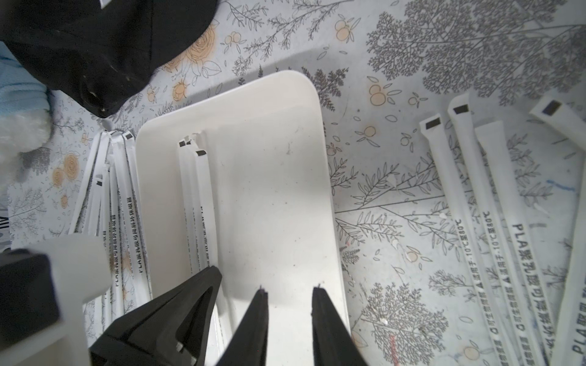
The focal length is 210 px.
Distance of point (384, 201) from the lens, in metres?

Approx. 0.164 m.

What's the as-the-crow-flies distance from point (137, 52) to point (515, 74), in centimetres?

Approx. 32.8 cm.

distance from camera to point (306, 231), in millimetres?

Approx. 183 mm.

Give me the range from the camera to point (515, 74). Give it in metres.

Approx. 0.135 m.

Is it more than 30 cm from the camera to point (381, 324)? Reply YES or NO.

NO.

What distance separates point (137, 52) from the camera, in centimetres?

Approx. 21.9 cm.

